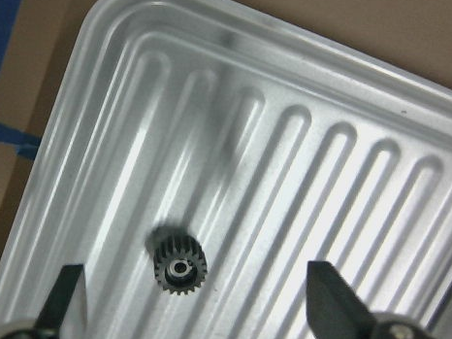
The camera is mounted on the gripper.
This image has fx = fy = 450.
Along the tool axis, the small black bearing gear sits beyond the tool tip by 19mm.
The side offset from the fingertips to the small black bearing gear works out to 5mm left.
